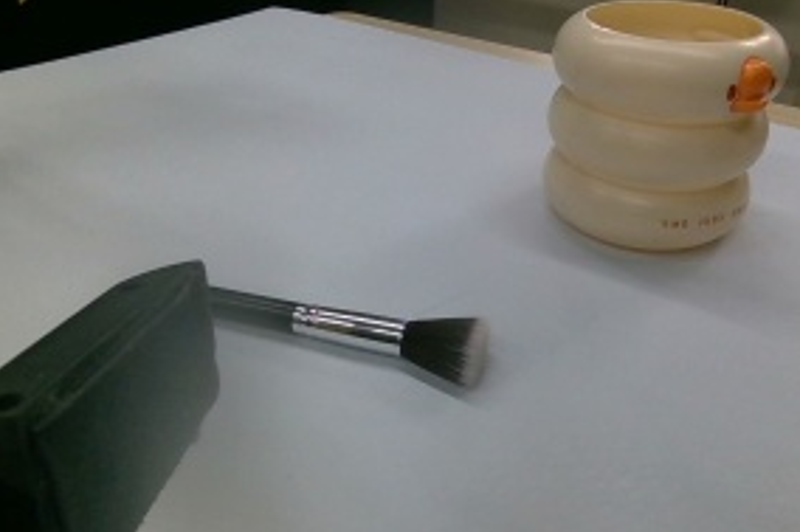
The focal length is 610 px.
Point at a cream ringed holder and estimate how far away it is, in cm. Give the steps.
Position in the image: (660, 111)
Opposite edges: (547, 116), (766, 133)
Span in pixels = √((766 − 547)² + (133 − 116)²) = 220 px
True span ≈ 9.7 cm
Distance = focal length × true span / span in pixels = 610 × 9.7 / 220 = 26.9 cm
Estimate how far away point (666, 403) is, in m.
0.216
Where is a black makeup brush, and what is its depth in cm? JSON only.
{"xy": [353, 325], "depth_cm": 23.4}
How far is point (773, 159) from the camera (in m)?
0.378
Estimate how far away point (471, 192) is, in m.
0.342
